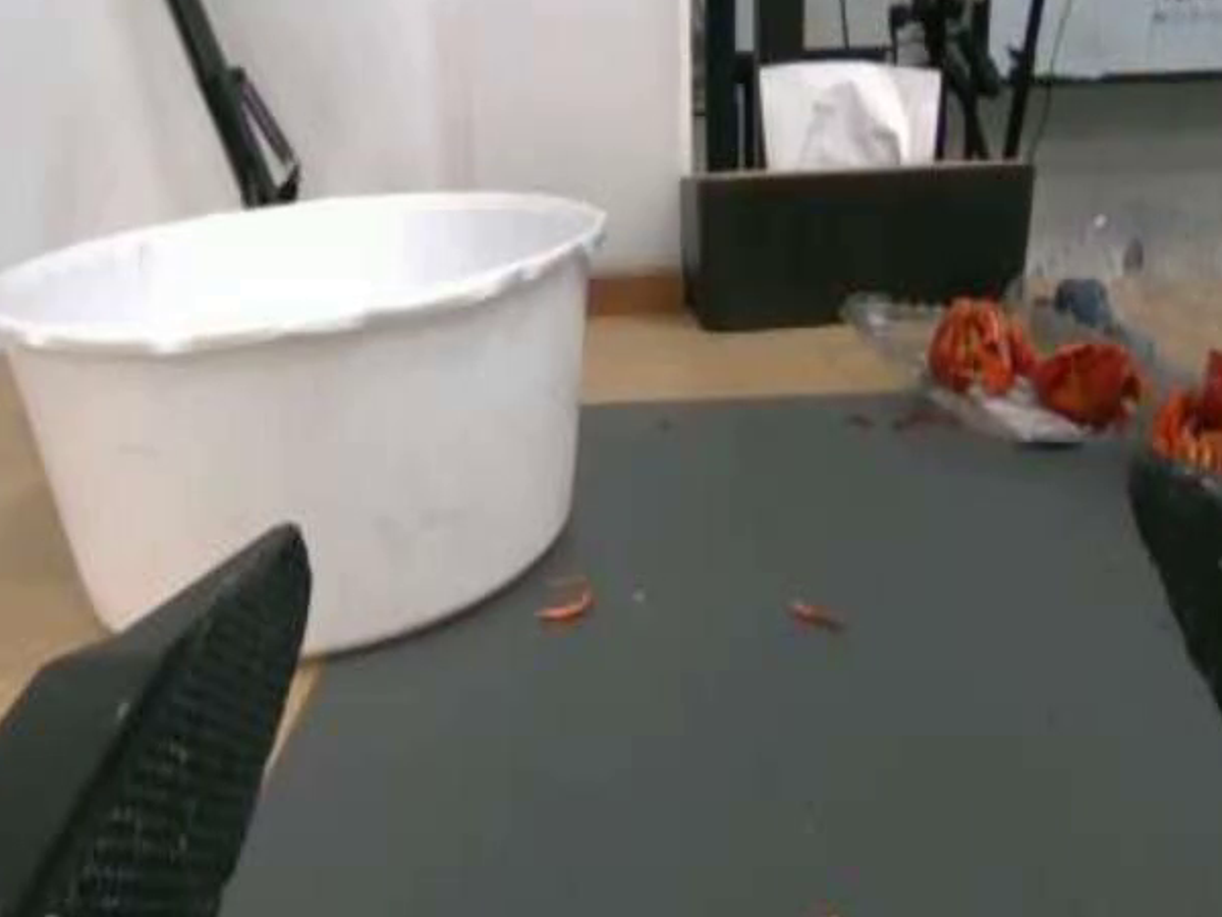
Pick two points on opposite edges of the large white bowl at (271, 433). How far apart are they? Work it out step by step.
Real size ≈ 17.9 cm
Endpoints: (46, 467), (578, 389)
Size in the image = √((578 − 46)² + (467 − 389)²) = 538 px
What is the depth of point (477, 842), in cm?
25.3
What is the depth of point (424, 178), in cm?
76.0
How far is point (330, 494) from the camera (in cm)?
30.8
